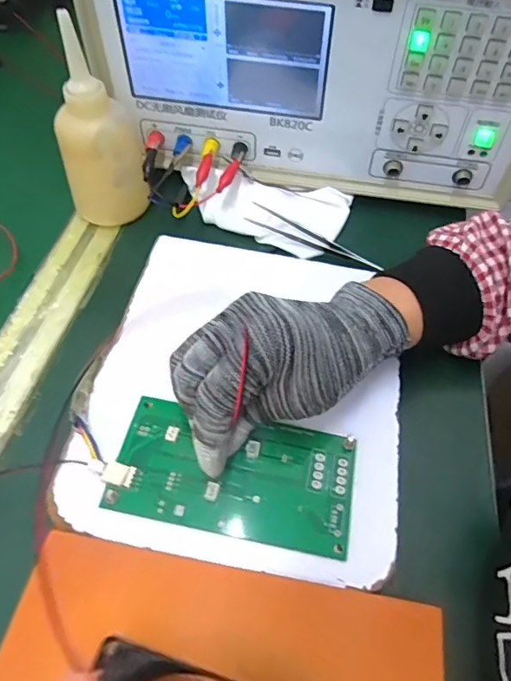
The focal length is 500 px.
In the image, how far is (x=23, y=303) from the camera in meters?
0.38

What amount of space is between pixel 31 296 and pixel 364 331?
253 millimetres

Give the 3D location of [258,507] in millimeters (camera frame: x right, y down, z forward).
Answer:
(3, 90, 294)

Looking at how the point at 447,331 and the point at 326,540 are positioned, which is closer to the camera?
the point at 326,540

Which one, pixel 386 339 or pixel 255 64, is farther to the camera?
pixel 255 64

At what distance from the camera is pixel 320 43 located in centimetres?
33.0

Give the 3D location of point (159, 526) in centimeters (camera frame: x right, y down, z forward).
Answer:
(-5.0, 9.6, 29.0)

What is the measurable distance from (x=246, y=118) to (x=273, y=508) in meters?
0.29

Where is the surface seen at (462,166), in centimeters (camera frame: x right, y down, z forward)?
(17.3, -14.5, 38.8)

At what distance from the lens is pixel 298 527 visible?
289mm

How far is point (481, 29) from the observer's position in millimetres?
293

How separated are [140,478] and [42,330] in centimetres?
14.1

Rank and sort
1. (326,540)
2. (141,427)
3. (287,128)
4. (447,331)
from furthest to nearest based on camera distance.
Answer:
1. (287,128)
2. (447,331)
3. (141,427)
4. (326,540)

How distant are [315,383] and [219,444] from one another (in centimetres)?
5.9

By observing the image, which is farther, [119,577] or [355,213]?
[355,213]

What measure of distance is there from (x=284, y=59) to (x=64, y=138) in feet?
0.57

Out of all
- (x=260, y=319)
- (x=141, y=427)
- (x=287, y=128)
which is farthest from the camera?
(x=287, y=128)

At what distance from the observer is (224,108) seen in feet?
1.27

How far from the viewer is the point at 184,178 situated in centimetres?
43.1

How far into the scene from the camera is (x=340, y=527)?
0.948 ft

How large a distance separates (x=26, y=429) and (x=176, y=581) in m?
0.14

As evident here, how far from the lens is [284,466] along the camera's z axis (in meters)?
0.30

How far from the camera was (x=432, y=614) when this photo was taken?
0.26m
